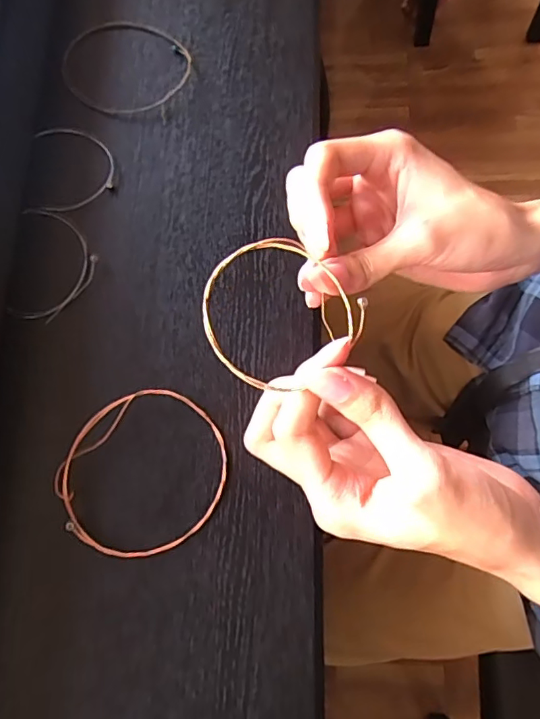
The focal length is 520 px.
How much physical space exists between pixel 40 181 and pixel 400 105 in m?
1.042

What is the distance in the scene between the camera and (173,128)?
1.211 ft

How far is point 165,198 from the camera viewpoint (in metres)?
0.355

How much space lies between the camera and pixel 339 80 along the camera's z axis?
120.7 centimetres

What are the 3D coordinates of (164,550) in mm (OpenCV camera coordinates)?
(-59, 108, 302)

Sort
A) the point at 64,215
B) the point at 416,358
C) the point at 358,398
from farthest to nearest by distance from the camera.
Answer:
the point at 416,358 → the point at 64,215 → the point at 358,398

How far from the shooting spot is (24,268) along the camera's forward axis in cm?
33.6

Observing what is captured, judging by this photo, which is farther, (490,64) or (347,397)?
(490,64)

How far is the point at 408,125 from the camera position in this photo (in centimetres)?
113.6

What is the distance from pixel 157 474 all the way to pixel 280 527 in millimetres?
79

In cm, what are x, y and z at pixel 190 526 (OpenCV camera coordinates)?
(-4.5, 9.5, 30.5)

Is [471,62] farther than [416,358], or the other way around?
[471,62]

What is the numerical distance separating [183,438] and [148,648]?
114 millimetres

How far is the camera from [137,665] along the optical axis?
0.290 meters

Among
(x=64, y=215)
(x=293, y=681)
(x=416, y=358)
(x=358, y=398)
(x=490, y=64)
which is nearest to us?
(x=358, y=398)

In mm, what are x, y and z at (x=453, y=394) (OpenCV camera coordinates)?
(189, 34, 518)

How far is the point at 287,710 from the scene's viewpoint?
28.8cm

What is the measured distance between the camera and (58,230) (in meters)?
0.346

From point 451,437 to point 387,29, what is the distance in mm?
1134

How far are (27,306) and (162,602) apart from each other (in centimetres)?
19.3

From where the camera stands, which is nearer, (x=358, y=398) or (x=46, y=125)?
(x=358, y=398)

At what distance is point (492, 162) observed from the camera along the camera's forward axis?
108.9cm

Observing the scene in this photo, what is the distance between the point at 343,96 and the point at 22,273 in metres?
1.098
